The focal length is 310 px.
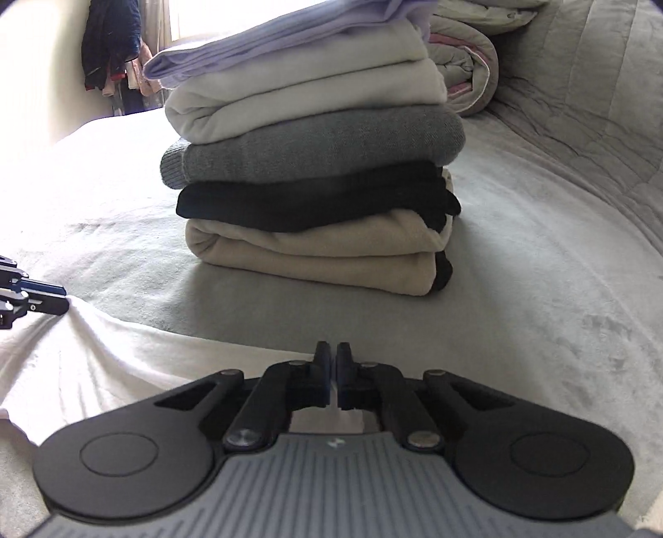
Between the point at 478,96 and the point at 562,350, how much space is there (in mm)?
671

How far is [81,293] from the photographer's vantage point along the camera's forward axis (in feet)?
0.680

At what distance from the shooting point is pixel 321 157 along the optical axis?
0.170m

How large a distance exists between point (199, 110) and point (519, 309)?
9.93 inches

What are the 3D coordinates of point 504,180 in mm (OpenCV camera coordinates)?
(211, -117, 327)

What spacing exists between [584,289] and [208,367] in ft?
0.890

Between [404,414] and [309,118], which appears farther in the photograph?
[309,118]

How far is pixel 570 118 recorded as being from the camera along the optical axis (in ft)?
1.295

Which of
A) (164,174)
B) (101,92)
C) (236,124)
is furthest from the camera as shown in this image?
(101,92)

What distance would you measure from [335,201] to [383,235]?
0.113 ft

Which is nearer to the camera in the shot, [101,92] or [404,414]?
[404,414]

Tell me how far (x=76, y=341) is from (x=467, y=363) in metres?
0.268

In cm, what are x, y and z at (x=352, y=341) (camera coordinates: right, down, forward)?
(1.1, 3.8, 17.2)

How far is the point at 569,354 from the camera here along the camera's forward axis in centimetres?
14.6

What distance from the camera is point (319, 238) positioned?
0.187 meters

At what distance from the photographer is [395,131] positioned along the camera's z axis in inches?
6.03

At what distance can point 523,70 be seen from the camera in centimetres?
53.5

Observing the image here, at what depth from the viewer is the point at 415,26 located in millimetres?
124

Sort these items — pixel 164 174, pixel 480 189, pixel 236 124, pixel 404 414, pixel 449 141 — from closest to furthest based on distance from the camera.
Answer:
pixel 404 414
pixel 449 141
pixel 236 124
pixel 164 174
pixel 480 189

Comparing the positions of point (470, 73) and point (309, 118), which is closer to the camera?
point (309, 118)

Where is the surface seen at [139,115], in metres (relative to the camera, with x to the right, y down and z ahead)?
(-0.956, -0.783, 1.141)

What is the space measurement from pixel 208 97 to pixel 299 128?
0.066 m

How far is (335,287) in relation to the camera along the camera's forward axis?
208 mm
